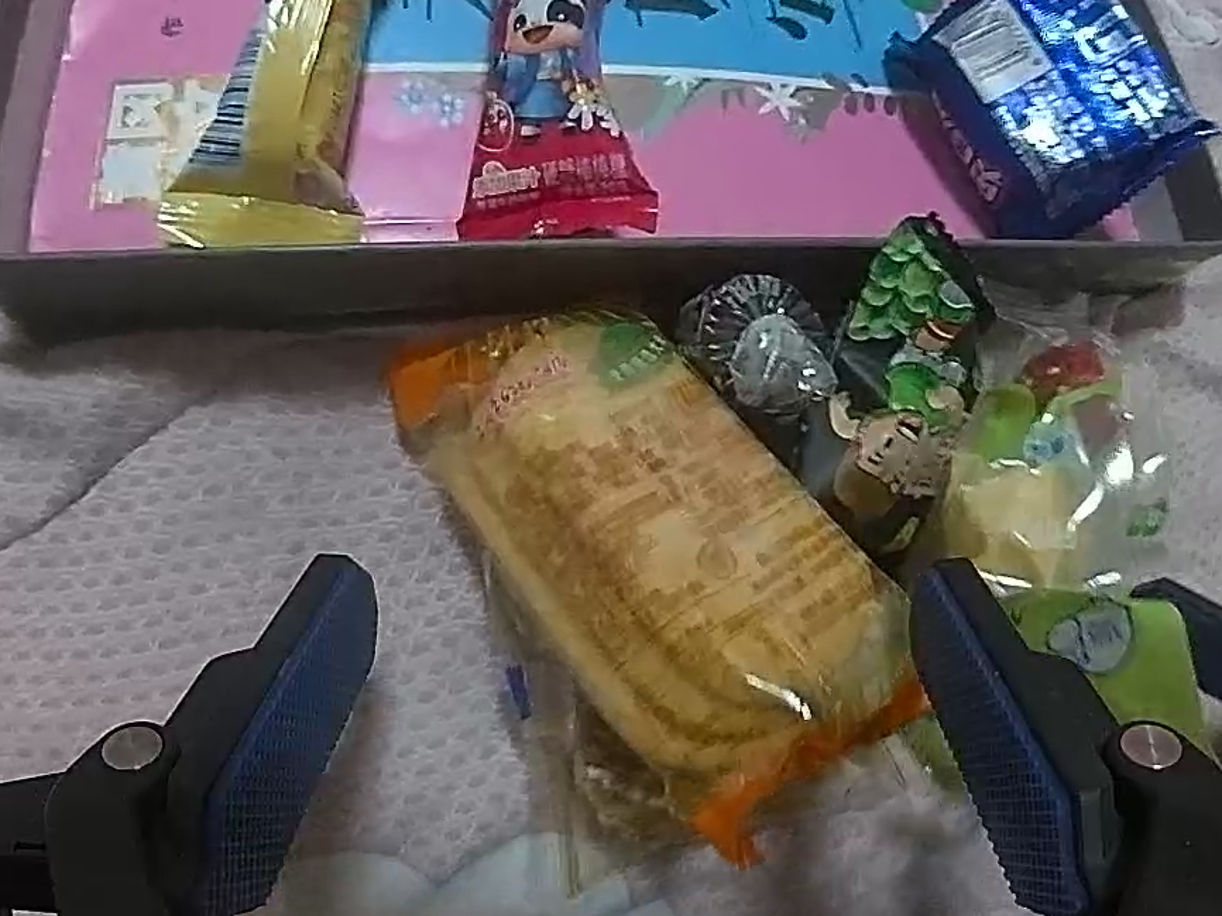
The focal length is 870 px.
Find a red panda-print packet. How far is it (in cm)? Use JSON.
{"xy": [558, 38], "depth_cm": 16.3}
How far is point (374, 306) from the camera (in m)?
0.155
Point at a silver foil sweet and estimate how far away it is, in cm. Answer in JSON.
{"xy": [762, 342], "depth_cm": 14.9}
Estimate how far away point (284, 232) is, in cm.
14.9
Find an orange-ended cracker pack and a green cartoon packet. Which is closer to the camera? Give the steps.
Orange-ended cracker pack: pixel (656, 561), depth ≈ 12.4 cm
Green cartoon packet: pixel (903, 363), depth ≈ 16.2 cm
Compare the depths: 12.4 < 16.2
Closer: orange-ended cracker pack
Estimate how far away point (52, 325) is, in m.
0.138
